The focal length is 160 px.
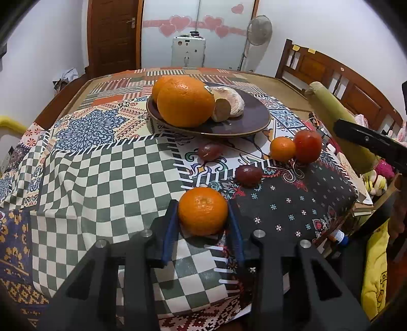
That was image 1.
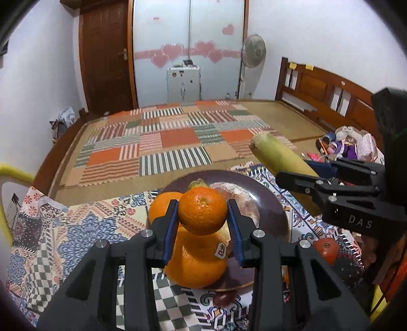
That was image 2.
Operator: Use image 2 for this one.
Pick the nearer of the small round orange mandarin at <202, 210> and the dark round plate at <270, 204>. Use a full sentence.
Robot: Between the small round orange mandarin at <202, 210> and the dark round plate at <270, 204>, the lens is nearest to the small round orange mandarin.
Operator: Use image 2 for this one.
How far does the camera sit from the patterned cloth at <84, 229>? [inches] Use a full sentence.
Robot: Measured from the camera, the patterned cloth at <84, 229> is 7.5 in away.
